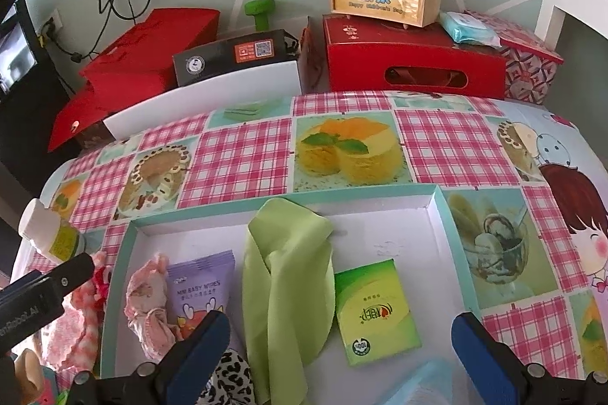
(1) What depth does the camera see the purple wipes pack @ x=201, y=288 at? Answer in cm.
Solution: The camera sees the purple wipes pack @ x=201, y=288 at a depth of 18cm.
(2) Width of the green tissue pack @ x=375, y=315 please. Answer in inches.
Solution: Measured across, the green tissue pack @ x=375, y=315 comes to 2in.
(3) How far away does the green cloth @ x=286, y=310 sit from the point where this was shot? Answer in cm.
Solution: The green cloth @ x=286, y=310 sits 16cm from the camera.
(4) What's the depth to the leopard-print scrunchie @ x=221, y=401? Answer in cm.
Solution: The leopard-print scrunchie @ x=221, y=401 lies at roughly 12cm from the camera.
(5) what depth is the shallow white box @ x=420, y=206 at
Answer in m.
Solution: In camera coordinates, the shallow white box @ x=420, y=206 has a depth of 0.22m.
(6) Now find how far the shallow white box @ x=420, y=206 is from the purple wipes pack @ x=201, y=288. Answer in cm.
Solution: The shallow white box @ x=420, y=206 lies at a distance from the purple wipes pack @ x=201, y=288 of about 19cm.
